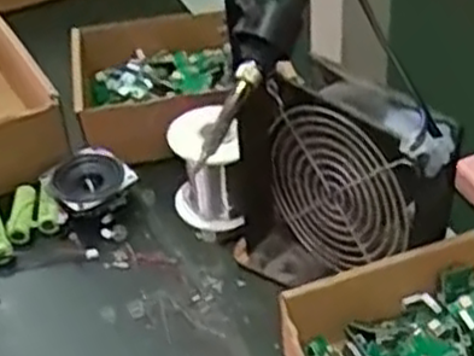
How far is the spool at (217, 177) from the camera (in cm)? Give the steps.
Opposite edges: (200, 106), (215, 233)
Real size ≈ 9.0 cm
Size in pixels = √((215 − 200)² + (233 − 106)²) = 128 px
Focal length ≈ 850 px
Depth = focal length × real size ÷ size in pixels = 850 × 9.0 ÷ 128 = 59.8 cm
